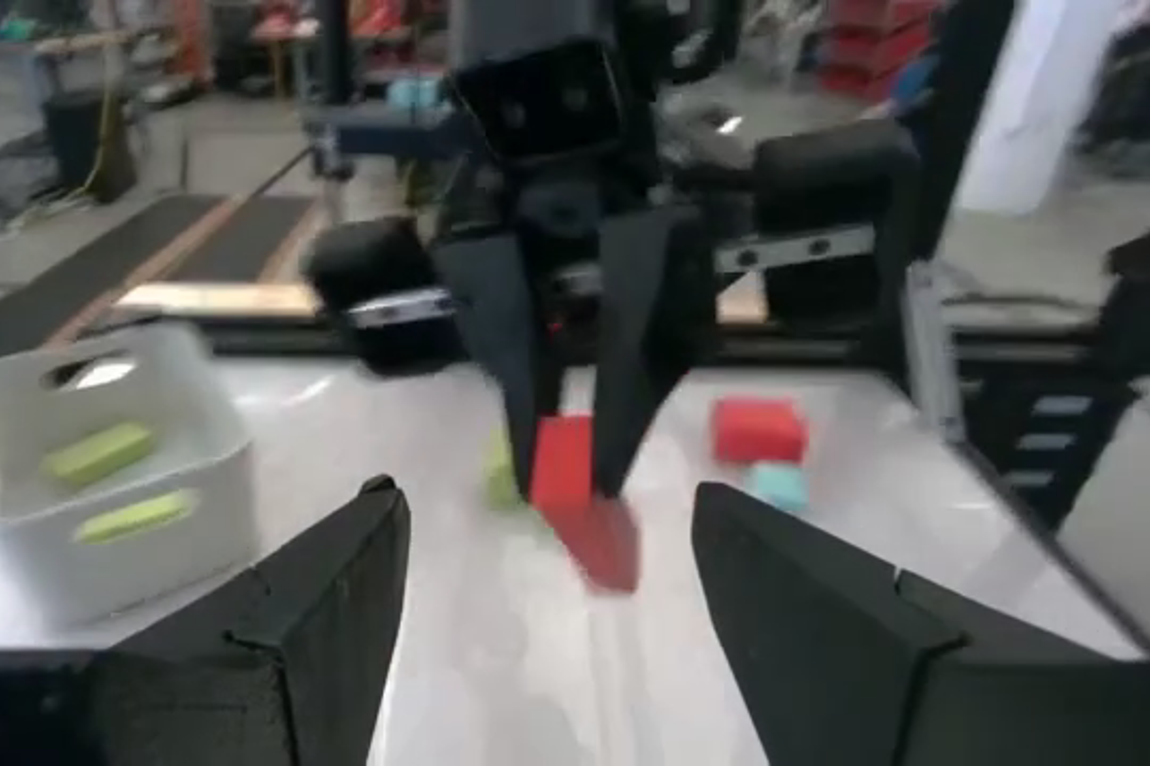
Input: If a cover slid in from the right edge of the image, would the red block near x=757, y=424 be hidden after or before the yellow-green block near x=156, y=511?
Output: Before.
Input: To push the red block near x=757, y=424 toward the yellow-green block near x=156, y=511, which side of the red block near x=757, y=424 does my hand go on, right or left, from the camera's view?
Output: Right.
